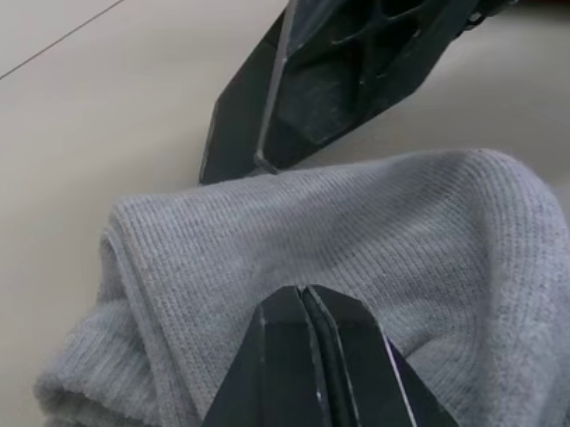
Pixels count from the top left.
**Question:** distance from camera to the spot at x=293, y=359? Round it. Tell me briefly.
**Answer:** Roughly 3 in.

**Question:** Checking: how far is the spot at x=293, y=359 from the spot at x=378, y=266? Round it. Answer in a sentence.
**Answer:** It comes to 2 in.

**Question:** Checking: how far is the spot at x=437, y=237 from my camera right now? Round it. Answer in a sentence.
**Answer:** I'd estimate 4 in.

